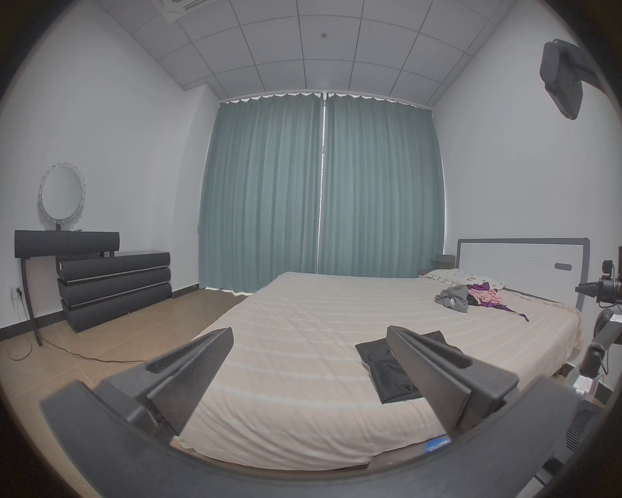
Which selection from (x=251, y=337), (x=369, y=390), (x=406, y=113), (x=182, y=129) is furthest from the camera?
(x=406, y=113)

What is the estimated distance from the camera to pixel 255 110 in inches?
76.81

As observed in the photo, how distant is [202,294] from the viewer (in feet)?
6.217

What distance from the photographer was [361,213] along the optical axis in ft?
6.325

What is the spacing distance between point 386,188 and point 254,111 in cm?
216.1

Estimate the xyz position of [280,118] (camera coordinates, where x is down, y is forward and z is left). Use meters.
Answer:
(-1.789, 1.935, 0.393)

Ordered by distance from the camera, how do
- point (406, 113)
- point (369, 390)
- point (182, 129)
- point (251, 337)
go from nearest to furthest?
point (369, 390)
point (251, 337)
point (182, 129)
point (406, 113)

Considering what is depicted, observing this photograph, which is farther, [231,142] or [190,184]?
[231,142]

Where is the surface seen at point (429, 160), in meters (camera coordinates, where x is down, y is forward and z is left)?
(-1.216, 1.834, -1.650)

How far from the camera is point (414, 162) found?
1851mm

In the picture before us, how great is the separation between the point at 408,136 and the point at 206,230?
9.949ft

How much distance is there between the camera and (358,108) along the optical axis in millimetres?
1873

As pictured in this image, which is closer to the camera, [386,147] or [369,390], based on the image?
[369,390]

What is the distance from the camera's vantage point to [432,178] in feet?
6.050

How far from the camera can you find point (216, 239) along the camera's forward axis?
2.035 metres

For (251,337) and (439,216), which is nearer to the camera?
(251,337)

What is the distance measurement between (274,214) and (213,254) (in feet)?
3.264

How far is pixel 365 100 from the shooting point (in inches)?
73.26

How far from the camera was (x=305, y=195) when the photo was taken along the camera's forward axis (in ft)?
6.399

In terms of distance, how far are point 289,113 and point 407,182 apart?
182.7 cm

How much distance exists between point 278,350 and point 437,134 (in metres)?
3.086

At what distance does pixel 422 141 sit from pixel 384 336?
8.535ft

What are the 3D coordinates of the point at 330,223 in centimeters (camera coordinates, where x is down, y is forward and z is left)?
(-29.8, 195.2, -24.4)
